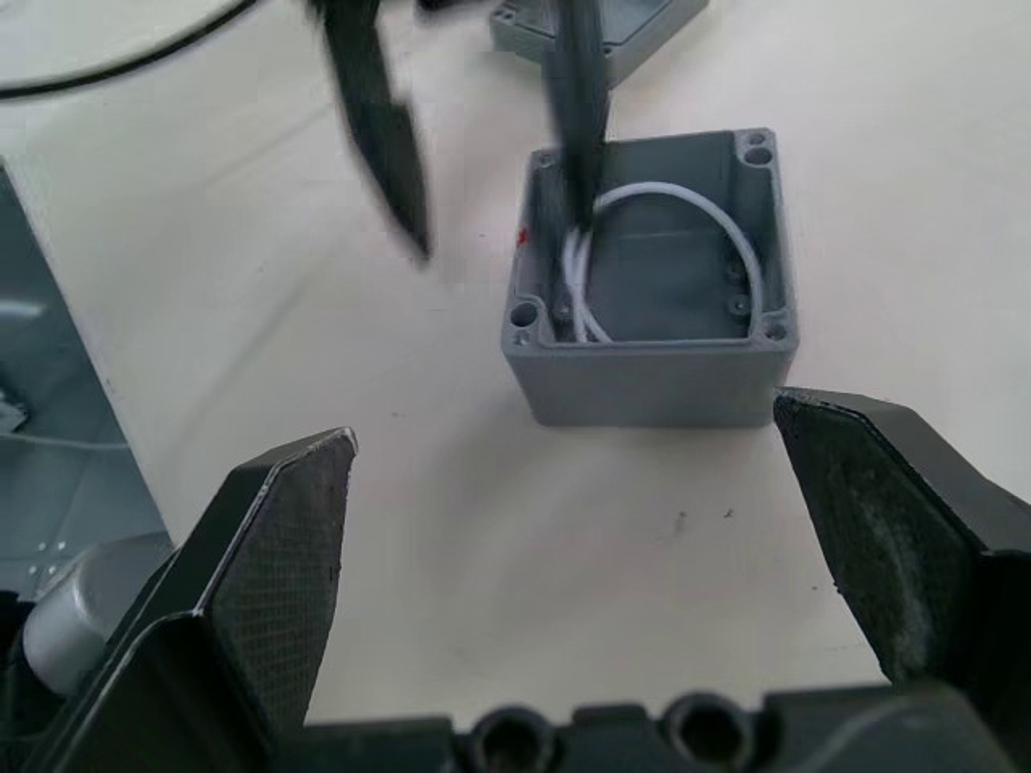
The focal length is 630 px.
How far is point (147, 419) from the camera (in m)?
0.227
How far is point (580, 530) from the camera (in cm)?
17.5
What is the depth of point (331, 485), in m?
0.094
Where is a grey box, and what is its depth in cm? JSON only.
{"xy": [720, 385], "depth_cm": 15.6}
